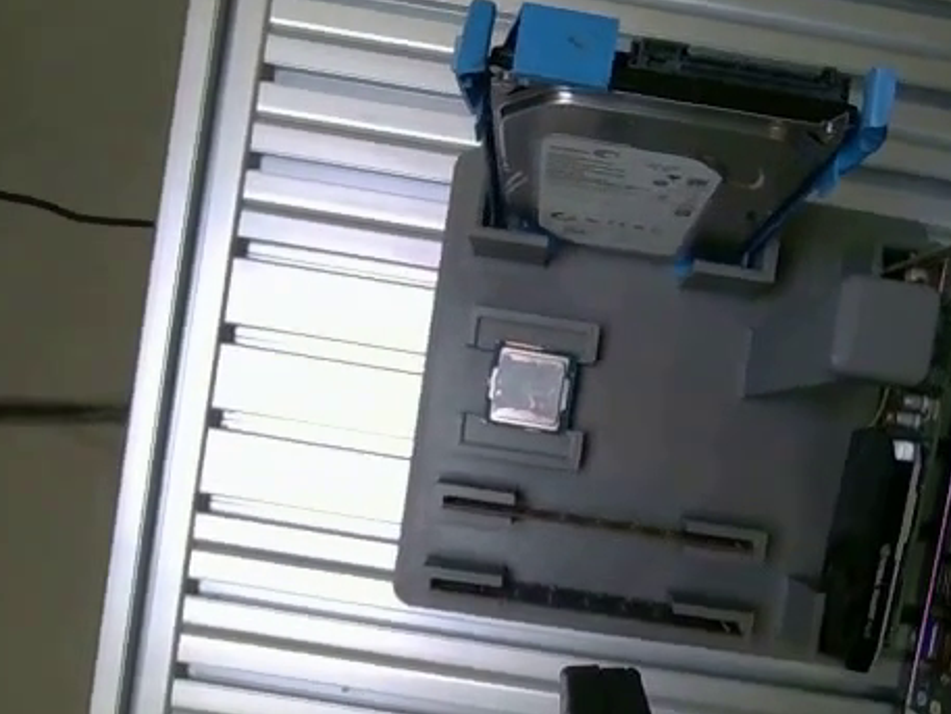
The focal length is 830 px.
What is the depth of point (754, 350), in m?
0.358
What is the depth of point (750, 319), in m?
0.369
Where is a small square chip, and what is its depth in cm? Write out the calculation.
Pixel: (529, 392)
Opposite edges: (489, 381), (569, 395)
Size in the image = sqrt((569 - 489)^2 + (395 - 381)^2) = 81 px
True size ≈ 3.5 cm
Distance = focal length * true size / size in the image = 830 * 3.5 / 81 = 35.9 cm
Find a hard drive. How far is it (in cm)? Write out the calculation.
Pixel: (658, 148)
Opposite edges: (473, 108), (837, 176)
Size in the image = sqrt((837 - 473)^2 + (176 - 108)^2) = 370 px
True size ≈ 11.0 cm
Distance = focal length * true size / size in the image = 830 * 11.0 / 370 = 24.7 cm
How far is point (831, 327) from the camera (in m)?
0.242
